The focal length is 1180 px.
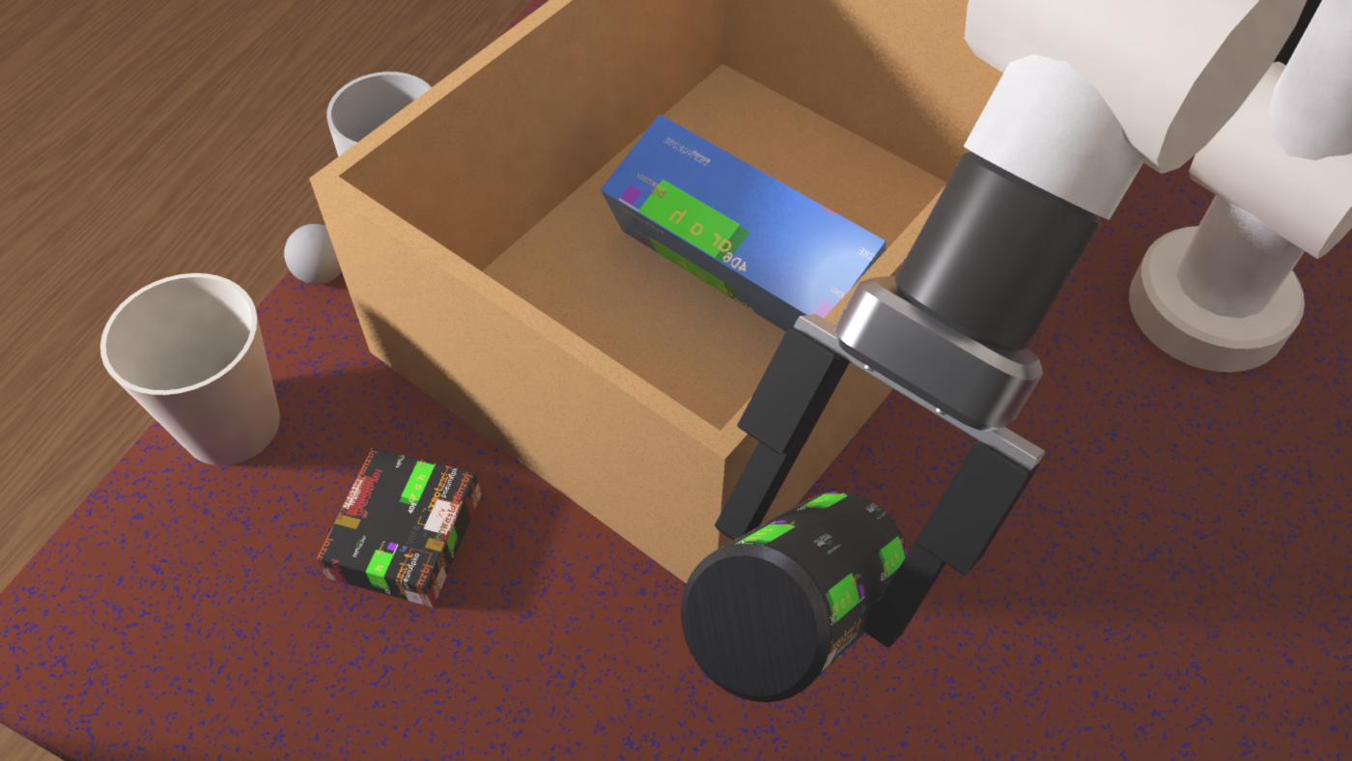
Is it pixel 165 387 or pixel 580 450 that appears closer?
pixel 580 450

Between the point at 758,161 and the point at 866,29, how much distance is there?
129 millimetres

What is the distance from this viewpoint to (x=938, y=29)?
2.691 feet

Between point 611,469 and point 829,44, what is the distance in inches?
15.94

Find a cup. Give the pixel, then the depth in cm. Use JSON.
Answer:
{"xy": [188, 352], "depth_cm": 76.5}

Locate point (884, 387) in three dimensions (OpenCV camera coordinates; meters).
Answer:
(0.137, 0.005, 0.781)

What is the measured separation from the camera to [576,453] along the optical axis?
2.289 ft

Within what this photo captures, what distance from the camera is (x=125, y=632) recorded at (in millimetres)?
703

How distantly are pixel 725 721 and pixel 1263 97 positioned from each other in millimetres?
482

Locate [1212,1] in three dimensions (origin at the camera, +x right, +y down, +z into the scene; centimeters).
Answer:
(18.0, -12.7, 39.8)

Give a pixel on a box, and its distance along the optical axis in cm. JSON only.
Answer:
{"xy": [737, 226], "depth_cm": 79.2}

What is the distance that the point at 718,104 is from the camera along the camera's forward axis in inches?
37.80

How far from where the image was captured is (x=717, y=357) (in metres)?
0.82

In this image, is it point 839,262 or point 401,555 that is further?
point 839,262

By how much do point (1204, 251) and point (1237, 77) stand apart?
14.64 inches

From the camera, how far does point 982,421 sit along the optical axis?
0.46 meters

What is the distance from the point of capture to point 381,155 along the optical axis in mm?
703

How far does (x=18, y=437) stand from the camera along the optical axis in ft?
5.90
